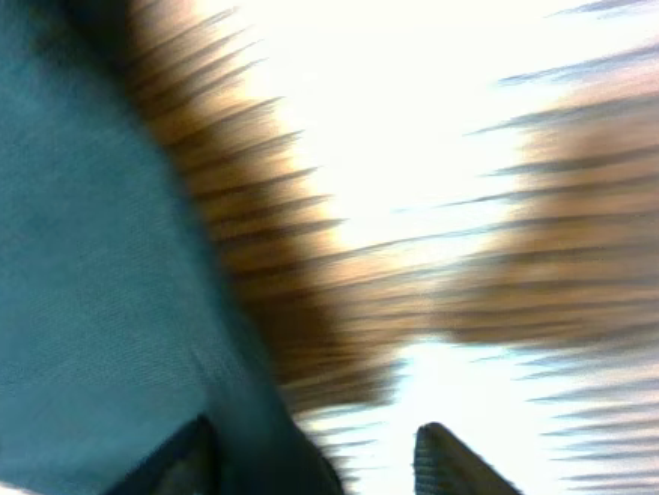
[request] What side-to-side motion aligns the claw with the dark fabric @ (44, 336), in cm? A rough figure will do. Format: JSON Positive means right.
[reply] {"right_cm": -7}
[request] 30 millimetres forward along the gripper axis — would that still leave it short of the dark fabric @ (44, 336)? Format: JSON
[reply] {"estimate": true}
